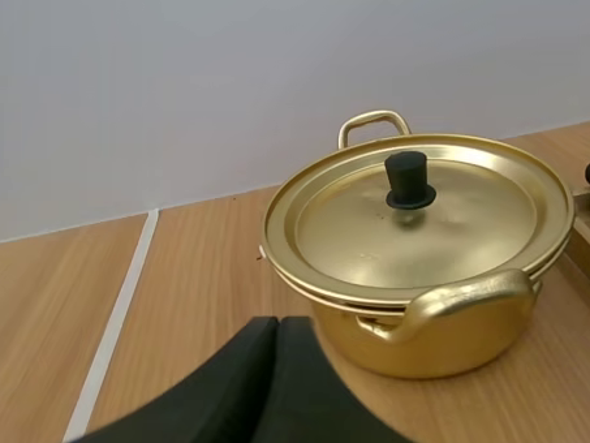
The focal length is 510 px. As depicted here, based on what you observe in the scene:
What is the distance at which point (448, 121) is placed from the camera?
1.554ft

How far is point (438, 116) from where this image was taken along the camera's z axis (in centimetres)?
47.1

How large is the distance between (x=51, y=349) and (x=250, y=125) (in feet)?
0.796

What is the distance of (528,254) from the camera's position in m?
0.225

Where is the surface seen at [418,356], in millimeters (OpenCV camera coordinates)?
(61, 66, 245)

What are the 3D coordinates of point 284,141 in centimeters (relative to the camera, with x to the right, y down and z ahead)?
(-0.9, -7.5, 47.9)

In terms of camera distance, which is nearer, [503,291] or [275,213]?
[503,291]

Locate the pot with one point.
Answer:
(435, 340)

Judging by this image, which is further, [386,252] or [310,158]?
[310,158]

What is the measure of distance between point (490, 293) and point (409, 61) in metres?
0.309

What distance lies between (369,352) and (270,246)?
77 mm

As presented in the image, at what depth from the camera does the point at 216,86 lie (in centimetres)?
44.9

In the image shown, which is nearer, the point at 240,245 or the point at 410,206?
the point at 410,206

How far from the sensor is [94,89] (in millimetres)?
447

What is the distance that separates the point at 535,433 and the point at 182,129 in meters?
0.371

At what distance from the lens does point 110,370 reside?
0.331 metres

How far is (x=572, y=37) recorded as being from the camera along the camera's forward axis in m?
0.434

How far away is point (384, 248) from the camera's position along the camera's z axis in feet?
0.829
